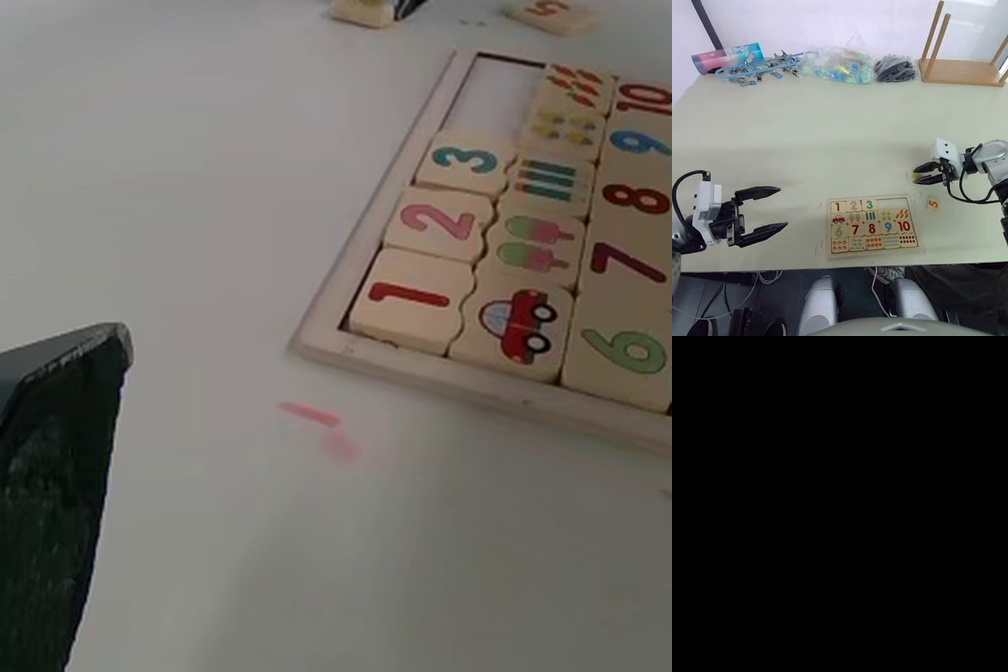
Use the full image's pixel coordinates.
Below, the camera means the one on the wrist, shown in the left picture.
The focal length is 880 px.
1. Between pixel (637, 234) and pixel (83, 597), what's closest to the camera?
pixel (83, 597)
2. Quick one: pixel (74, 521) or pixel (72, 256), which is farther out from the camera?
pixel (72, 256)
3. Determine whether pixel (261, 306) is located at a distance greater than 10 cm from the camera. Reply YES or NO.
YES
4. Work out how far pixel (393, 367) is from the camera's viewpoint. Report lengths in centimetres. Just the number.
22.2
5. At what distance from the camera does pixel (246, 134) appear, in centimetres? Just the number.
30.5
6. I'm wondering how far pixel (83, 597) is from pixel (637, 234). Report lengths in centimetres. Just the number.
21.8
7. What's the spatial distance between pixel (393, 367) and pixel (246, 134), in centimetres? Just the number.
12.3
